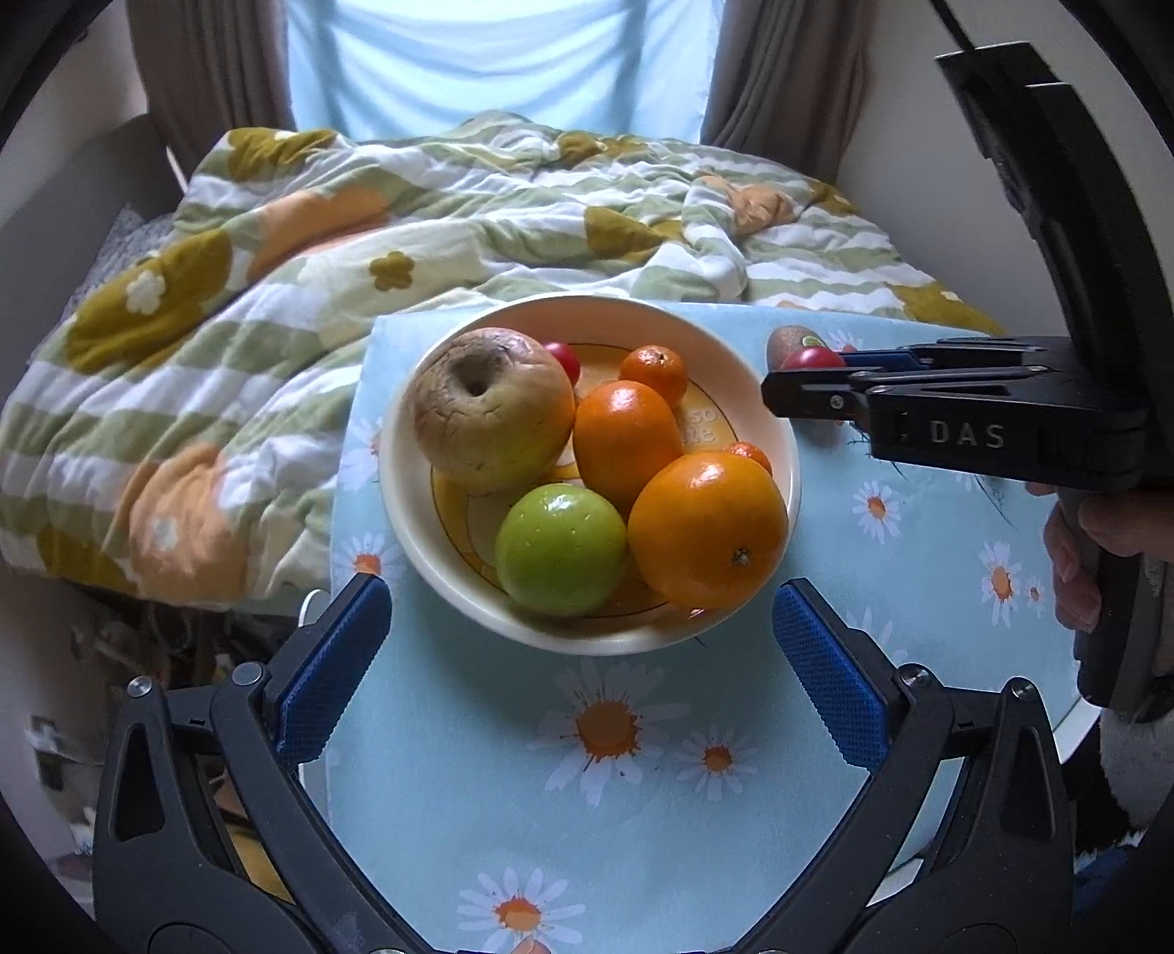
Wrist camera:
Q1. For this image, determine the depth of the cream ceramic bowl near [446, 531]. (in centimetres)
A1. About 19.9 cm.

Q2. How far should the jaws open to grab the green apple near [560, 555] (centimetres)?
A2. Just about 4.8 cm.

Q3. Tell me the distance from the viewpoint to the large orange near [706, 525]. (in centimetres)
A3. Looks like 13.9 cm.

Q4. Let me know the depth of the green apple near [560, 555]. (in centimetres)
A4. Its depth is about 15.2 cm.

